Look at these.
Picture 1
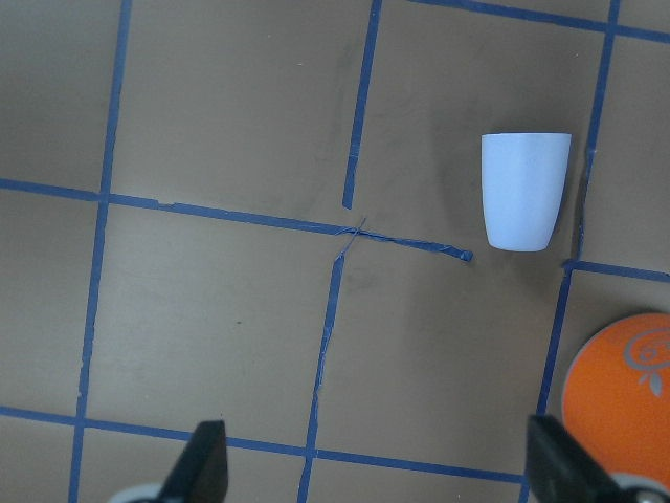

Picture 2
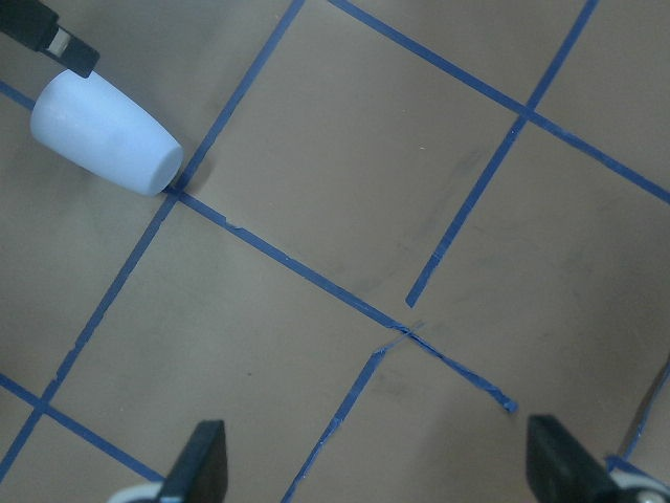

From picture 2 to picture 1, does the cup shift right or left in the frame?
right
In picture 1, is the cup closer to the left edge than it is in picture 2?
no
